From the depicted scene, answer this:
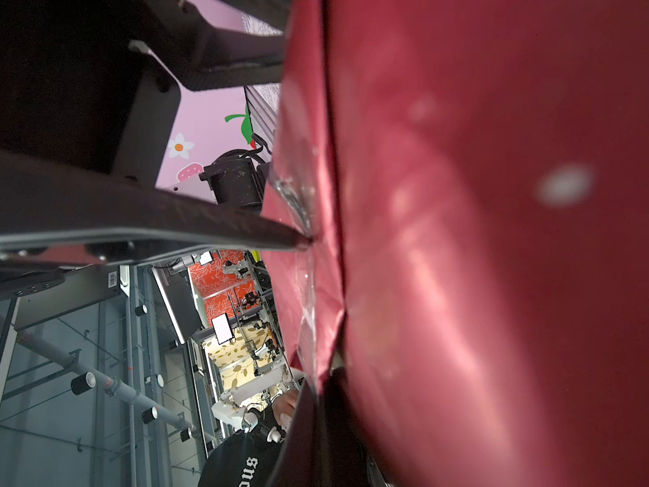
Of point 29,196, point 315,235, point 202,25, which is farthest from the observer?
point 202,25

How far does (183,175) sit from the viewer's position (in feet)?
2.279

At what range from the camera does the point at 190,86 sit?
0.100 meters

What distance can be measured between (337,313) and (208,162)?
0.739m

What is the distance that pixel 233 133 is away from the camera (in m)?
0.694

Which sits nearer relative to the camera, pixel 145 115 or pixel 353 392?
pixel 353 392

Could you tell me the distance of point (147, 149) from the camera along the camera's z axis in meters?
0.106

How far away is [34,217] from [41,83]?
0.186 feet

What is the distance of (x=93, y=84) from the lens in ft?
0.283

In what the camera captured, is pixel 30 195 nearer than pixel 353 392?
Yes

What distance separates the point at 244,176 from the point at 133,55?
339 millimetres

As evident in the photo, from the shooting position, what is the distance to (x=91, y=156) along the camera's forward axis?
0.090m

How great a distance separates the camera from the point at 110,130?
9.3 cm

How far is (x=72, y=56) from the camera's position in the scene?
0.260ft

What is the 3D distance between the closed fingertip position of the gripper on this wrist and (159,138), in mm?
111

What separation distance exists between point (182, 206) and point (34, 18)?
7.1 cm

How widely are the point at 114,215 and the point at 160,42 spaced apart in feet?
0.230

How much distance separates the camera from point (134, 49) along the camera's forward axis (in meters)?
0.095

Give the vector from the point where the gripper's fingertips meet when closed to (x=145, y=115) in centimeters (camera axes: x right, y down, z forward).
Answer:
(-6.6, -9.4, 0.6)

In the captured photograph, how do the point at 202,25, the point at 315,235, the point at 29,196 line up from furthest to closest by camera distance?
the point at 202,25
the point at 315,235
the point at 29,196

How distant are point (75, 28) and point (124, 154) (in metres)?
0.035

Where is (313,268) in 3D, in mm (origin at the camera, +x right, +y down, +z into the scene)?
(-3, 6, 75)

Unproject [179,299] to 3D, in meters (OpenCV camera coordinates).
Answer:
(-0.497, 0.177, 0.929)

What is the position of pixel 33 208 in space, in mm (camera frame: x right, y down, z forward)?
(-50, -6, 45)
